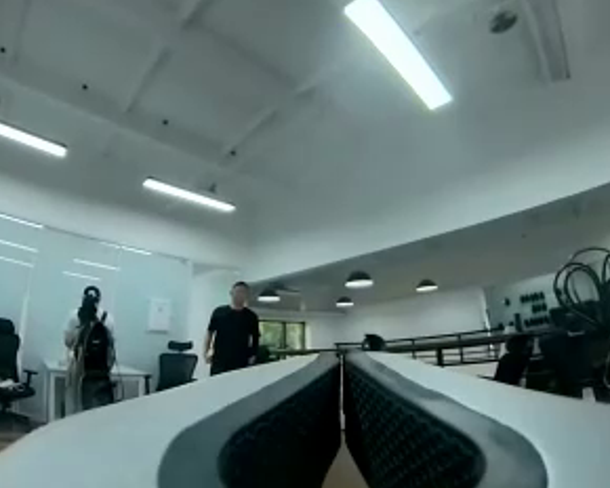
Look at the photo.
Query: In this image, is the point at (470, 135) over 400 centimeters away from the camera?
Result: no
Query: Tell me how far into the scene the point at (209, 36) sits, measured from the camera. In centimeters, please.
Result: approximately 261.4 centimeters
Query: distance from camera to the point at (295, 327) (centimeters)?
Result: approximately 910.0 centimeters
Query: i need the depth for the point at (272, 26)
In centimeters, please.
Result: approximately 250.7 centimeters
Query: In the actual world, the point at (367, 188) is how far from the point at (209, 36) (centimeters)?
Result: approximately 257.6 centimeters
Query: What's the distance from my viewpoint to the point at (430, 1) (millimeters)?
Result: approximately 2095 millimeters
